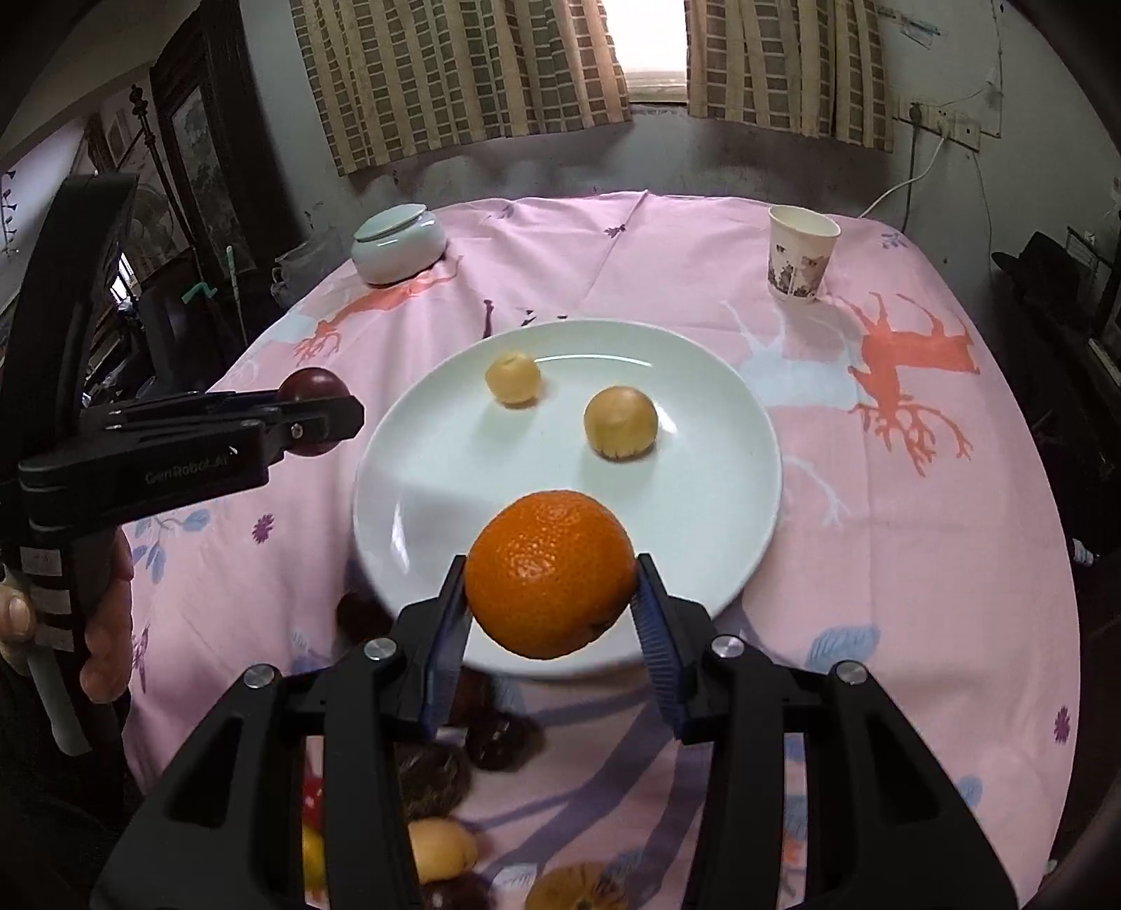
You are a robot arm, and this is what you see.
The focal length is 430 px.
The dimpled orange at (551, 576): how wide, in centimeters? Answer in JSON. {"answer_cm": 4.5}
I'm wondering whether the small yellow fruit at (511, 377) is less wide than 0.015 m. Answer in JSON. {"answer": false}
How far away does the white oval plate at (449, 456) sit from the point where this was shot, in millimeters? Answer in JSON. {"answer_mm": 291}
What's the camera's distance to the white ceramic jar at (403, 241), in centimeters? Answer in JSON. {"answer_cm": 48.9}
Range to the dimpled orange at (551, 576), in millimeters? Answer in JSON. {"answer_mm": 98}
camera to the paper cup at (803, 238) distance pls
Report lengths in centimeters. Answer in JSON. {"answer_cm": 29.3}
